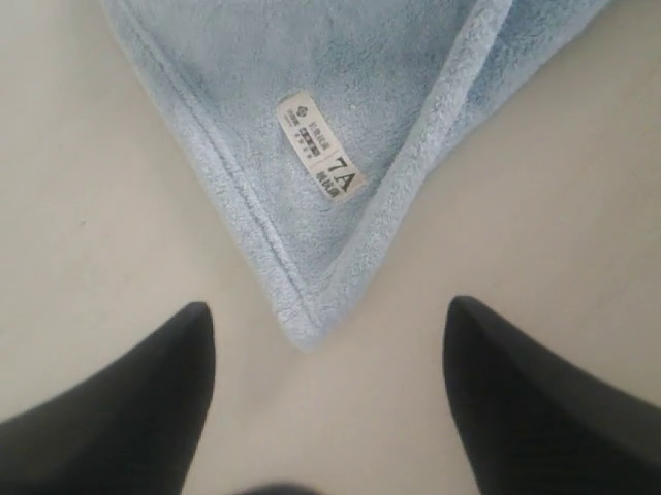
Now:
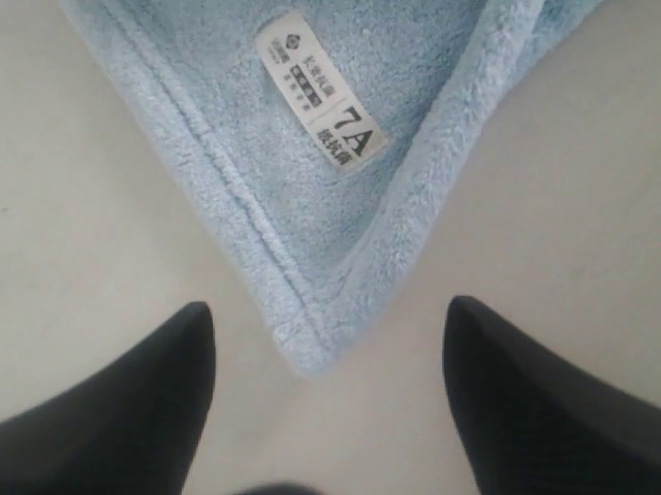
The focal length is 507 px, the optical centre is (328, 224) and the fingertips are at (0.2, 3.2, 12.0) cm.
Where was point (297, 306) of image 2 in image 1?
[295, 297]
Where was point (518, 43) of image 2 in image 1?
[448, 120]
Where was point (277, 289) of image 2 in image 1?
[282, 285]
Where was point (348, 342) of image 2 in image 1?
[331, 321]
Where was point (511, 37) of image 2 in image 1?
[443, 116]
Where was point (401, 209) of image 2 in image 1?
[370, 227]
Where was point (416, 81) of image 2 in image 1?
[386, 142]
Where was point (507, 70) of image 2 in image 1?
[442, 137]
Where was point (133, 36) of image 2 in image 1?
[191, 103]
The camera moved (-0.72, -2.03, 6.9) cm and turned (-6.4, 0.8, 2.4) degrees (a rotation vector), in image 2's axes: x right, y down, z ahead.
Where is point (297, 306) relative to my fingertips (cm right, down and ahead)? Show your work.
Match in image 1: (295, 297)
Lens distortion: small
Without the rotation = (295, 297) rotated by (6.4, -0.8, -2.4) degrees = (290, 241)
Parallax in y = 241 − 306 = -65 px
Pixels from centre = 241 − 224 = 17 px
Depth = (focal length × move down − pixels from centre × move ahead) ÷ parallax = (507 × (-2.03) − 17 × 6.9) ÷ (-65) = (-1029.21 − 117.3) ÷ (-65) = -1146.51 ÷ (-65) = 17.6 cm
Right of the camera = (x − centre x) × depth ÷ focal length = (297 − 328) × 17.6 ÷ 507 = -1.1 cm
Down from the camera = (y − centre y) × depth ÷ focal length = (306 − 224) × 17.6 ÷ 507 = 2.8 cm
Offset = (right, down, depth) − fingertips = (-1.1, 2.8, 17.6) − (0.2, 3.2, 12.0) = (-1.3, -0.4, 5.6) cm
Would closing now pinch that exact spot? no
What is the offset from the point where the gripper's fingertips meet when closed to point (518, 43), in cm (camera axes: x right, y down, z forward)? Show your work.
Match in image 1: (448, 120)
Lens distortion: small
Without the rotation = (448, 120) rotated by (6.4, -0.8, -2.4) degrees = (438, 55)
Parallax in x = 438 − 518 = -80 px
Pixels from centre = 438 − 328 = 110 px
Depth = (focal length × move right − pixels from centre × move ahead) ÷ parallax = (507 × (-0.72) − 110 × 6.9) ÷ (-80) = (-365.04 − 759) ÷ (-80) = -1124.04 ÷ (-80) = 14.1 cm
Right of the camera = (x − centre x) × depth ÷ focal length = (518 − 328) × 14.1 ÷ 507 = 5.3 cm
Down from the camera = (y − centre y) × depth ÷ focal length = (43 − 224) × 14.1 ÷ 507 = -5.0 cm
Offset = (right, down, depth) − fingertips = (5.3, -5.0, 14.1) − (0.2, 3.2, 12.0) = (5.1, -8.2, 2.1) cm
Would closing now pinch that exact spot? no
